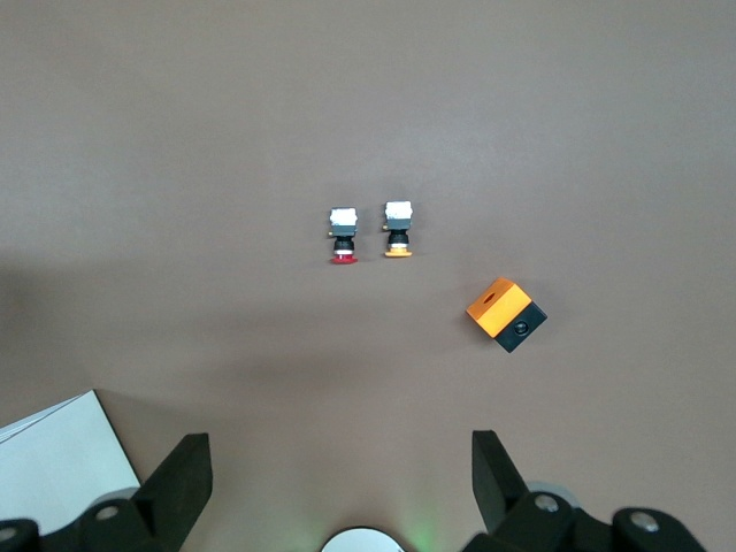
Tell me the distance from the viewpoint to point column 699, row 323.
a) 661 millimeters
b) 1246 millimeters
a) 661 millimeters
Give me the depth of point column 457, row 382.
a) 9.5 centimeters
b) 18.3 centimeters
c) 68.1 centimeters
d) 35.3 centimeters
c) 68.1 centimeters
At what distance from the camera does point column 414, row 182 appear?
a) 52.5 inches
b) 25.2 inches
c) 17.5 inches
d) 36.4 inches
b) 25.2 inches
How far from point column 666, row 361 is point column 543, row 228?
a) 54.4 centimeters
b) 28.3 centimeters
b) 28.3 centimeters
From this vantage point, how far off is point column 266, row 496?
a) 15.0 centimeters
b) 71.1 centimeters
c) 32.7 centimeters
b) 71.1 centimeters
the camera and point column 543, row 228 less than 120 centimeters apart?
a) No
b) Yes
b) Yes
